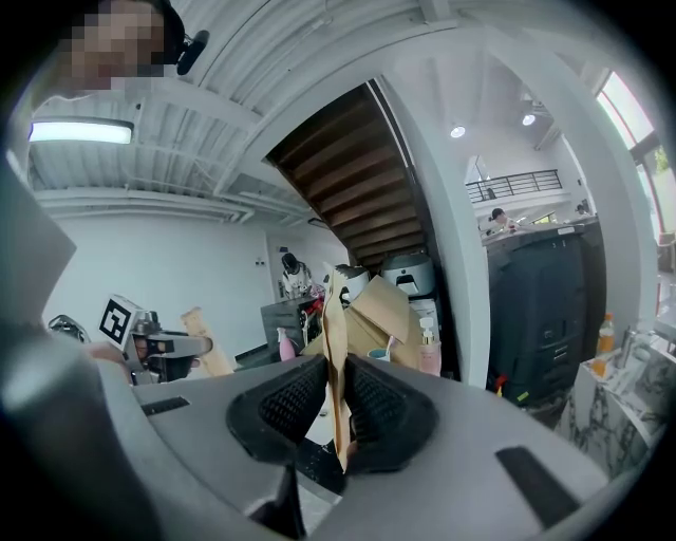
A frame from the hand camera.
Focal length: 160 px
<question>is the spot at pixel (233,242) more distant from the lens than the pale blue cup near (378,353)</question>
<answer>Yep</answer>
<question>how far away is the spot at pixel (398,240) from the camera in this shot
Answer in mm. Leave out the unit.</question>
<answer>2514</answer>
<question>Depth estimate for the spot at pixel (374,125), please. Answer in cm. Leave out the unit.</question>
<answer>120.9</answer>
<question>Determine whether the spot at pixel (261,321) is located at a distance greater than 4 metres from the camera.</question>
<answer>Nope</answer>
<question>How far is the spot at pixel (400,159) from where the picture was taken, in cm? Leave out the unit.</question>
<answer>140.0</answer>
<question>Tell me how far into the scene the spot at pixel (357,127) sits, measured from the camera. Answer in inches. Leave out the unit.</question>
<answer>50.2</answer>
